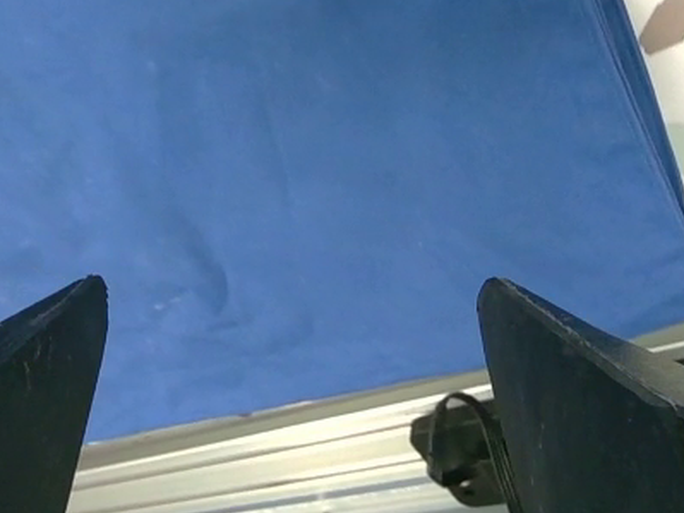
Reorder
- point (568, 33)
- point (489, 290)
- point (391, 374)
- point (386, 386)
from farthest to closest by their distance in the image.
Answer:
point (386, 386)
point (391, 374)
point (568, 33)
point (489, 290)

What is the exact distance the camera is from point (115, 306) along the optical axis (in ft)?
1.01

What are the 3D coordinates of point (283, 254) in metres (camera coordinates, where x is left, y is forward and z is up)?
(0.024, 0.273, 0.001)

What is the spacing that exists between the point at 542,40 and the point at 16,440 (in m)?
0.16

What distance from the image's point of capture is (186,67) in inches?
8.71

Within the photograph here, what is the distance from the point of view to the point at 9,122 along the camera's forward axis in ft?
0.80

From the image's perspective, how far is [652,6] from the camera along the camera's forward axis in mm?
195

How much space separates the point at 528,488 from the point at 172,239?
0.622 feet

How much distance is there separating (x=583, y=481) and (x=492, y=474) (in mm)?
267

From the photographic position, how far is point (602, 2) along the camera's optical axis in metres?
0.19

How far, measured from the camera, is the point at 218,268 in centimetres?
28.3

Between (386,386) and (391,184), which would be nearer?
(391,184)

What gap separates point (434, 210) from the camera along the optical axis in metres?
0.24

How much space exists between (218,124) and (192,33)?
0.04 meters

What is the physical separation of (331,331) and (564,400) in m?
0.20

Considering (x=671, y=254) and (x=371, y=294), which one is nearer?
(x=671, y=254)

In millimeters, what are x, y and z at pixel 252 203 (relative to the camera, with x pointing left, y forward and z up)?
(34, 257, 21)

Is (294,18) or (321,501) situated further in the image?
(321,501)

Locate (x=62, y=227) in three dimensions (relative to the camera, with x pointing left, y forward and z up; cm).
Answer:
(11.8, 27.7, 1.2)

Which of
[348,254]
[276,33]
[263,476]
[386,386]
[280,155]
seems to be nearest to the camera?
[276,33]

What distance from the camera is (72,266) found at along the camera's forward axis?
292mm

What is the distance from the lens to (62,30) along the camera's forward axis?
21.7 centimetres

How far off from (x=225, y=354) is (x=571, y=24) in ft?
0.69
